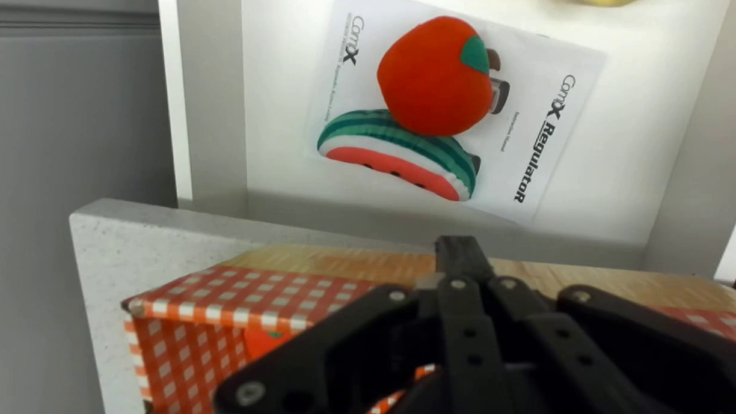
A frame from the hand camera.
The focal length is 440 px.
Q1. What's the distance from my viewpoint to the table at pixel (155,232)?
A: 27.2 cm B: 17.5 cm C: 65.0 cm D: 42.0 cm
A1. A

Q2. Checking: how far is pixel (112,389) from the table at pixel (155,232)?
A: 10.6 cm B: 15.1 cm
A2. B

Q3. please estimate depth for pixel (139,75)
A: 25.0 cm B: 43.4 cm C: 14.5 cm D: 8.3 cm
A3. B

